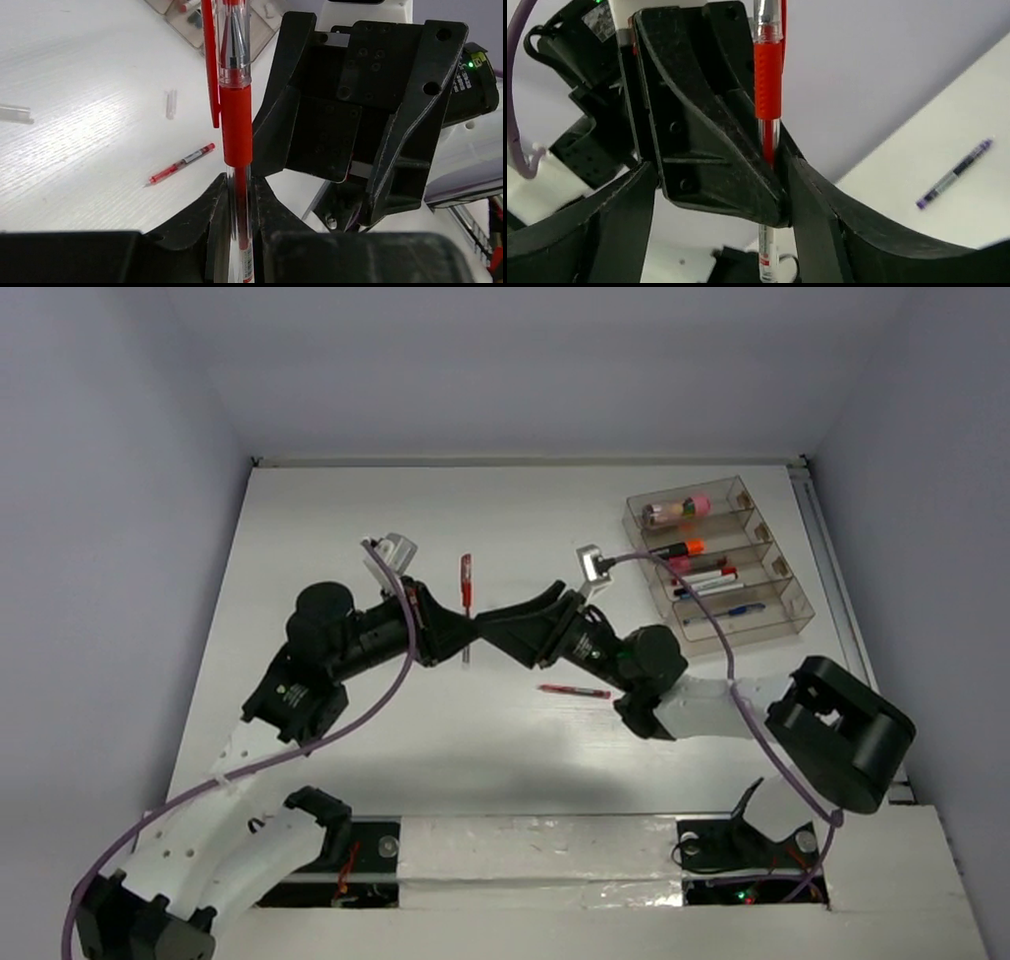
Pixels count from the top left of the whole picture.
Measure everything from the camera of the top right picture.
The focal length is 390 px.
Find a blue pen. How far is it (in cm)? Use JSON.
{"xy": [953, 172], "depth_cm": 46.4}
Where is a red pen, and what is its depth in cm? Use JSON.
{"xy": [767, 57], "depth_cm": 13.4}
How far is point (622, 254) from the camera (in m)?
0.107
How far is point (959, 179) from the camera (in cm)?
45.4
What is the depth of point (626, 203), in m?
0.110
